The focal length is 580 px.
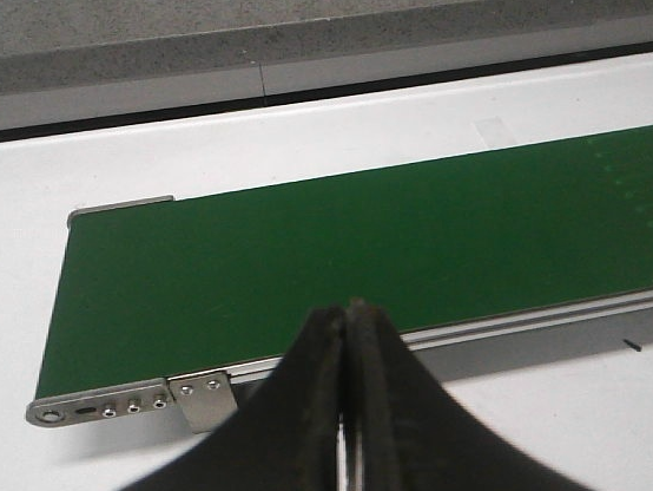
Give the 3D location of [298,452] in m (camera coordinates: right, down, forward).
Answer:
(-0.003, 0.024, 0.070)

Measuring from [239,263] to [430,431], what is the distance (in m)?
0.333

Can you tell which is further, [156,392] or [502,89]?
[502,89]

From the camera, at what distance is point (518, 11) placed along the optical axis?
0.574 m

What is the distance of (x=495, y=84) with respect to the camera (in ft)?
2.067

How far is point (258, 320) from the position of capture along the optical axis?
0.369m

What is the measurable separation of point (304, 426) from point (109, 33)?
574 mm

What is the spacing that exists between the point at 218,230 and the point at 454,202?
0.174 meters

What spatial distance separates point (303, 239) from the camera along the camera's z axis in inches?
16.17

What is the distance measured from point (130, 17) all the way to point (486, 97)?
378 mm

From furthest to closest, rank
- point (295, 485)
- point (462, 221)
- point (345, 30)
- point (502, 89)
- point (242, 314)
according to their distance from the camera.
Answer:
point (502, 89)
point (345, 30)
point (462, 221)
point (242, 314)
point (295, 485)

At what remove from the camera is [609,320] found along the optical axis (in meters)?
0.427

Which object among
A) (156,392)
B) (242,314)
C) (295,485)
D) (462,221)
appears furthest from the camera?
(462,221)

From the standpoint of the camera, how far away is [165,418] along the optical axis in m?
0.405

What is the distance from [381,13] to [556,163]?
0.238 meters

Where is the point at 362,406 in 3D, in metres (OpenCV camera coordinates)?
(0.006, 0.025, 0.091)

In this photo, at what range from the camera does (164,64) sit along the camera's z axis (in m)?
0.574

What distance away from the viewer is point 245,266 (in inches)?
15.69

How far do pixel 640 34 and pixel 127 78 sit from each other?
556 millimetres

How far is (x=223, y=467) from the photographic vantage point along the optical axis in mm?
67

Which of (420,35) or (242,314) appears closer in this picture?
(242,314)

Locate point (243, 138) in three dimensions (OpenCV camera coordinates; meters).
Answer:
(-0.086, -0.110, 0.595)

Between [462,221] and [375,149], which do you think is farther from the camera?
[375,149]
